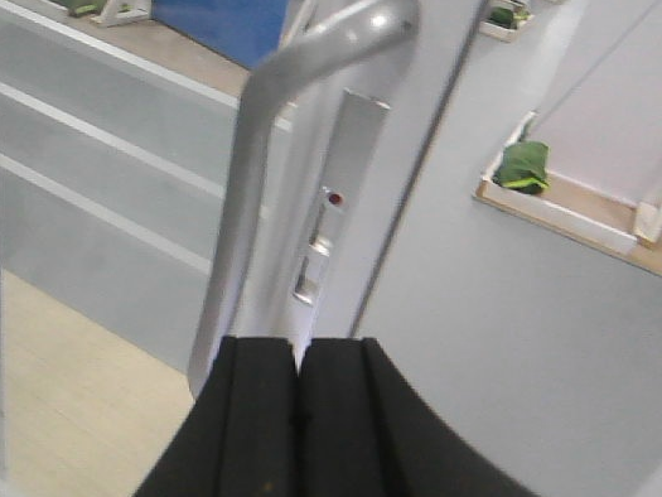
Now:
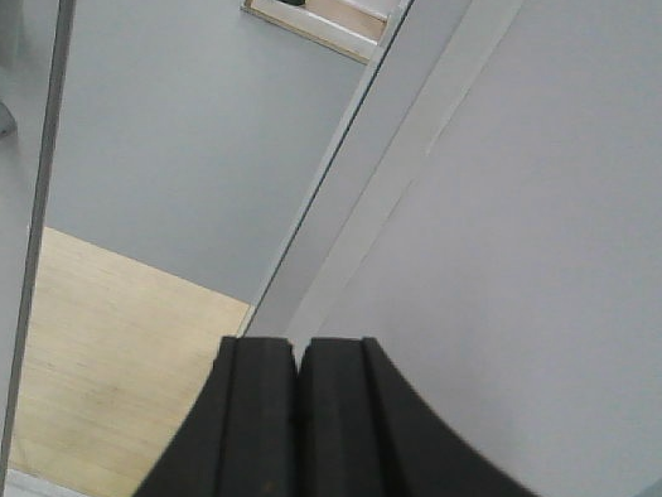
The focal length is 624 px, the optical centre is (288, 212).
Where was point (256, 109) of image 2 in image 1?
[491, 306]
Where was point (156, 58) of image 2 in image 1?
hidden
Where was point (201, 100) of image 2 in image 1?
[432, 294]
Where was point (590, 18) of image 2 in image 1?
out of view
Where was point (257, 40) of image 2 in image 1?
[490, 230]
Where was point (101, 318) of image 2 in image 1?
out of view
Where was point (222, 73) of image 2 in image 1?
[454, 266]
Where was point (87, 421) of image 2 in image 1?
out of view
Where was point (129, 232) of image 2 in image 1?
hidden
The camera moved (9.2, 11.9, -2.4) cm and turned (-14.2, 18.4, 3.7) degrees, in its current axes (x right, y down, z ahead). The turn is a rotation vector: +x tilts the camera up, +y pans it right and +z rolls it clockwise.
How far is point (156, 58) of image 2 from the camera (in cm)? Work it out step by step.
Match in image 1: hidden, so can't triangulate
Estimated depth ≈ 214.6 cm
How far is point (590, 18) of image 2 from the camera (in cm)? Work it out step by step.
Match in image 1: out of view, so can't triangulate
Estimated depth ≈ 38.9 cm
